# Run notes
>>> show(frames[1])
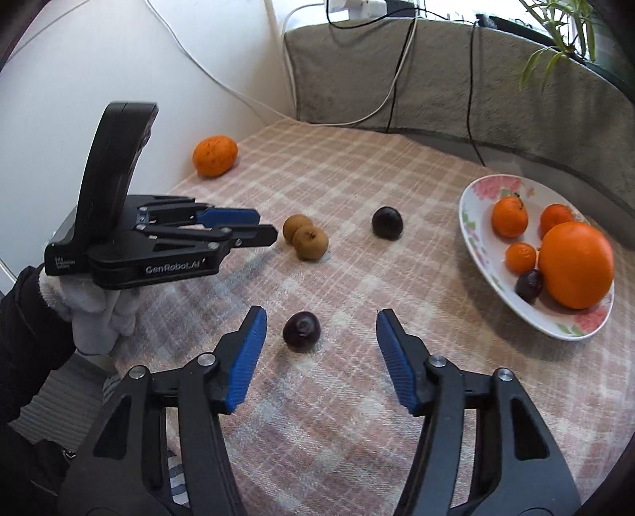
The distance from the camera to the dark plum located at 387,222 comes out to 196 mm.
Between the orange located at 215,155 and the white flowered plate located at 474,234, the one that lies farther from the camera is the orange.
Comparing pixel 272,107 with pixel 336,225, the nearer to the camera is pixel 336,225.
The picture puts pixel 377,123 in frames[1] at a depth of 361 mm.
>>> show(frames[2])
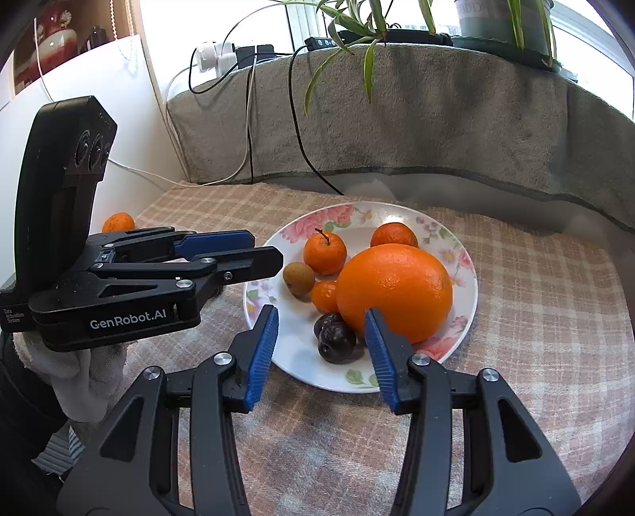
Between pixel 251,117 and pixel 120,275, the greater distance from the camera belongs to pixel 251,117.
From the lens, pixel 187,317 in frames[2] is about 88 mm away.
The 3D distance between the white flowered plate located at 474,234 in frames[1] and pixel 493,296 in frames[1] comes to 51 mm.
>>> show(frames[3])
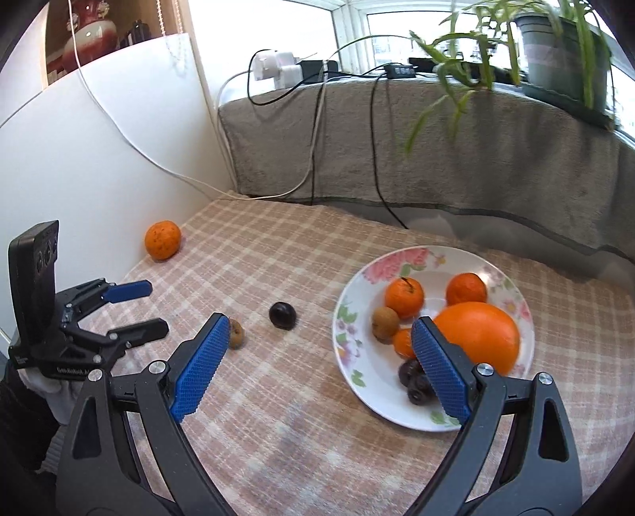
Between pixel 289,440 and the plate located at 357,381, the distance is 75 mm.
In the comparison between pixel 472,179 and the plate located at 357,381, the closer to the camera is the plate located at 357,381.
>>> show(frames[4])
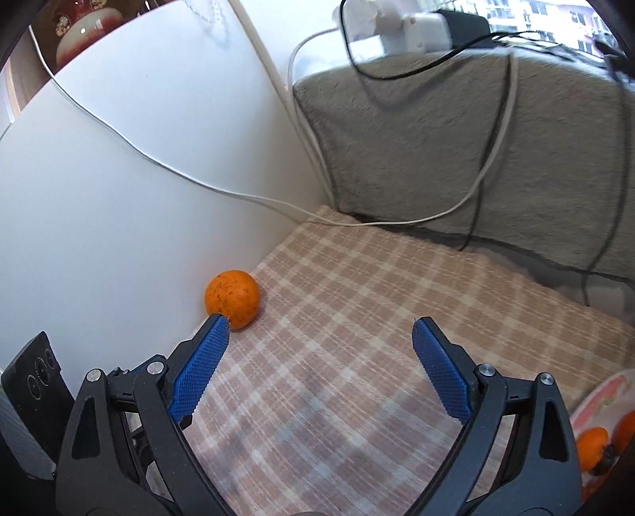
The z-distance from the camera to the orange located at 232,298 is 253 mm.
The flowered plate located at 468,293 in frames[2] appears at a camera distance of 146 mm.
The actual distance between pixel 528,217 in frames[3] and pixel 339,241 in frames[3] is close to 255 mm.
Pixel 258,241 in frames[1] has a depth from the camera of 188 mm.
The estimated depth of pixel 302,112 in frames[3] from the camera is 314 mm.
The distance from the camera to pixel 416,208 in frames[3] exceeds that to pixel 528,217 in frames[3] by 108 mm.
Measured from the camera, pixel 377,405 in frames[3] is 135 mm away.
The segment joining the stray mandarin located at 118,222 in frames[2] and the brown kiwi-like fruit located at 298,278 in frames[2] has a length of 363 mm.
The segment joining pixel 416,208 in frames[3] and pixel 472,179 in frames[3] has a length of 96 mm.
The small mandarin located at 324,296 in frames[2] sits 179 mm from the camera.
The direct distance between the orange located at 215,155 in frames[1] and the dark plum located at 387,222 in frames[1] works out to 264 mm.
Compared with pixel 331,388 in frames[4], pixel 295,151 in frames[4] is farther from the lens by 134 mm.
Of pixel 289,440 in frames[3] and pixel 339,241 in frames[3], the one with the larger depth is pixel 339,241 in frames[3].
